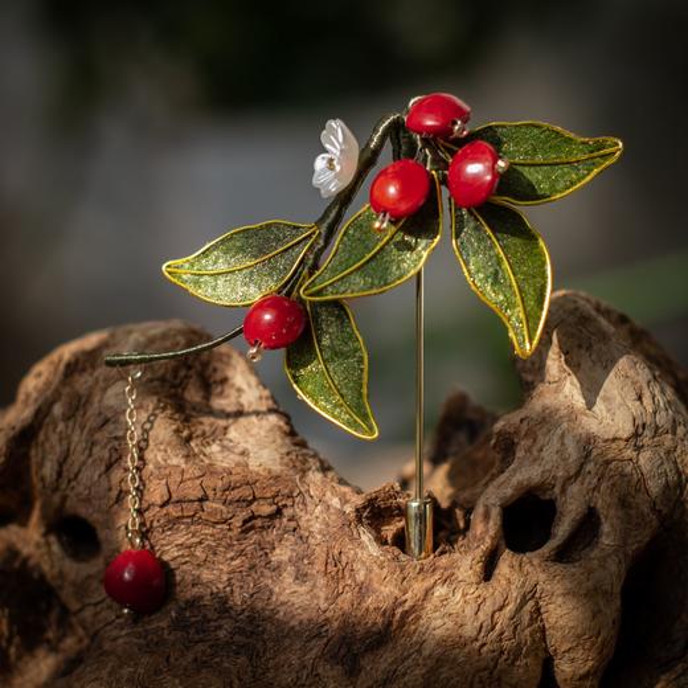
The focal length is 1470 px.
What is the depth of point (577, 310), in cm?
22.7
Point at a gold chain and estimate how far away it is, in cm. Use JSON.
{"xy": [134, 466], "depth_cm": 22.6}
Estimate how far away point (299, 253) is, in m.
0.221
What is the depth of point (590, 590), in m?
0.204
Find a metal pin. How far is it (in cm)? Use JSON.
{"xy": [420, 499], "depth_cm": 21.7}
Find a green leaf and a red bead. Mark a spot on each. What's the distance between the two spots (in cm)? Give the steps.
Green leaf: at (545, 159), depth: about 20.6 cm
Red bead: at (473, 173), depth: about 20.2 cm
Difference across the image: about 1.1 cm
Depth difference = 20.6 - 20.2 = 0.4 cm
Total distance = sqrt(difference across the image^2 + depth difference^2) = sqrt(1.1^2 + 0.4^2) = 1.2 cm
